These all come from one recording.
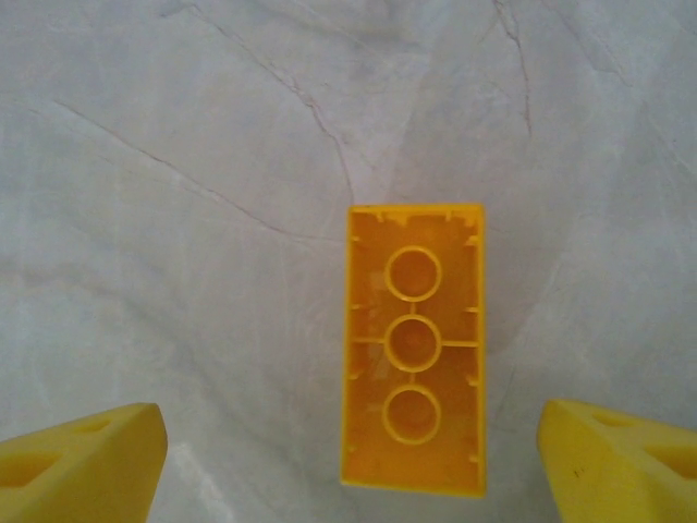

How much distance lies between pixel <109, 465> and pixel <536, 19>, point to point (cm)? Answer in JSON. {"result_cm": 15.0}
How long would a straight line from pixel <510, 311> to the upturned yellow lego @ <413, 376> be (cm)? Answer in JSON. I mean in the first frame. {"result_cm": 3.5}
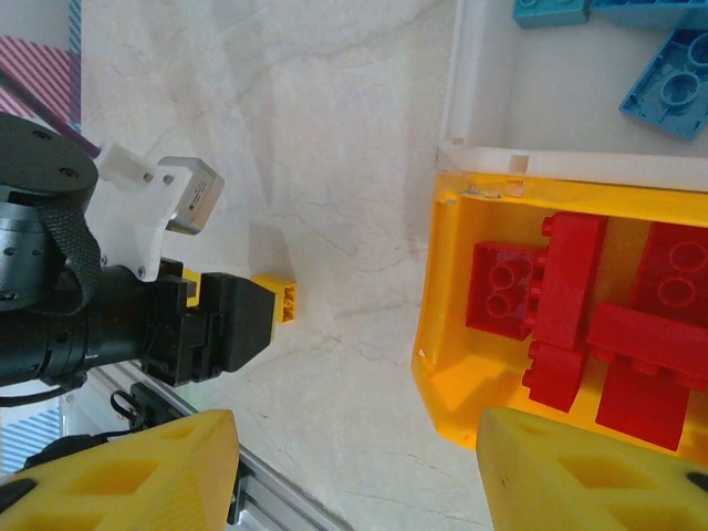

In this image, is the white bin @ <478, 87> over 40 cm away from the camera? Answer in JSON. {"result": false}
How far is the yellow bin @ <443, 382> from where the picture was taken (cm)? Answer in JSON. {"result_cm": 22.4}
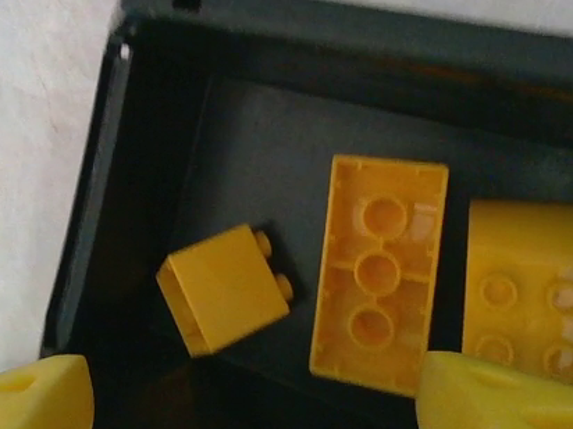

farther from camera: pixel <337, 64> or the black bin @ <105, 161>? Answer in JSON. {"result": "black bin @ <105, 161>"}
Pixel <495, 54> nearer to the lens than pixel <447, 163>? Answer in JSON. {"result": true}
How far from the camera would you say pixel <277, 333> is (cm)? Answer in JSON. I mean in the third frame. {"result_cm": 19.1}
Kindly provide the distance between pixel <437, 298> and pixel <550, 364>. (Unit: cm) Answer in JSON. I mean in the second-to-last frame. {"result_cm": 6.4}
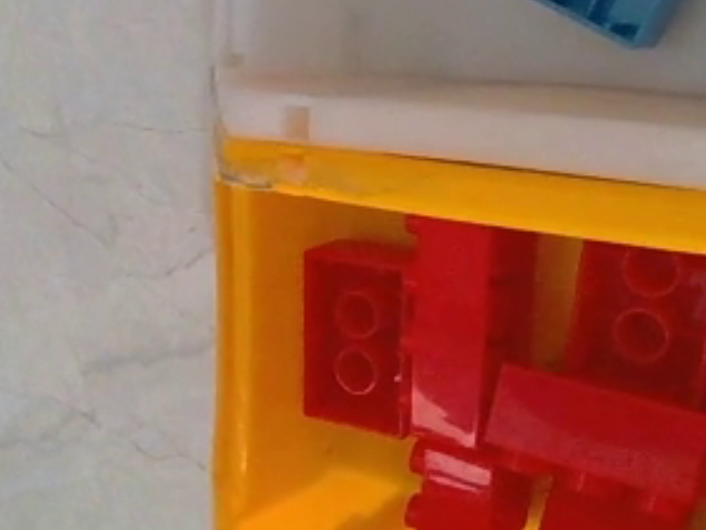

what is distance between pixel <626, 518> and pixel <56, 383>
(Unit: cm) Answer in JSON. {"result_cm": 22.1}
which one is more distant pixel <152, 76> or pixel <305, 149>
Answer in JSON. {"result": "pixel <152, 76>"}
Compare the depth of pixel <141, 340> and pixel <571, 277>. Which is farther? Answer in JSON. {"result": "pixel <141, 340>"}
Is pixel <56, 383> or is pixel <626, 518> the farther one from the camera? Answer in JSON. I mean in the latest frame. {"result": "pixel <56, 383>"}
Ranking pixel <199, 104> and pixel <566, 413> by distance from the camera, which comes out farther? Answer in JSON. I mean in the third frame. {"result": "pixel <199, 104>"}
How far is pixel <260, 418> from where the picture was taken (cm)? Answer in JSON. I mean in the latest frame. {"result_cm": 26.8}
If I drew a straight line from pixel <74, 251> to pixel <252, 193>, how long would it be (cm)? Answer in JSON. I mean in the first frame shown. {"result_cm": 6.5}
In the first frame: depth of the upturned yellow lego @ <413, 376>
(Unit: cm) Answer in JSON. {"result_cm": 9.9}
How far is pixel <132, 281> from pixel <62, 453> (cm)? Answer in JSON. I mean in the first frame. {"result_cm": 7.6}
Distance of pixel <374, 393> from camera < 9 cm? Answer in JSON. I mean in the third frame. {"result": false}
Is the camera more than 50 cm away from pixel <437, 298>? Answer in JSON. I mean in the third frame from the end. {"result": false}
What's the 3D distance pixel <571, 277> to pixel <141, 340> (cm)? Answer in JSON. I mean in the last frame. {"result_cm": 16.0}
